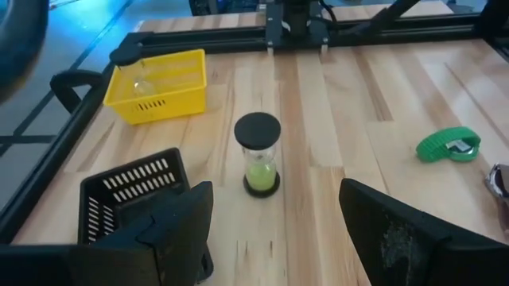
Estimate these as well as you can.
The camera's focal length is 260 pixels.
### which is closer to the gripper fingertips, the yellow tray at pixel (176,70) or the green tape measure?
The green tape measure

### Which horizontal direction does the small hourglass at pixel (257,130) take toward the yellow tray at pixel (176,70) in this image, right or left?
Left

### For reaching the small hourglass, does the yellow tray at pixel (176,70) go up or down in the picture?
Down

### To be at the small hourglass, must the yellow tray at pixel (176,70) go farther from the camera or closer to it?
Closer

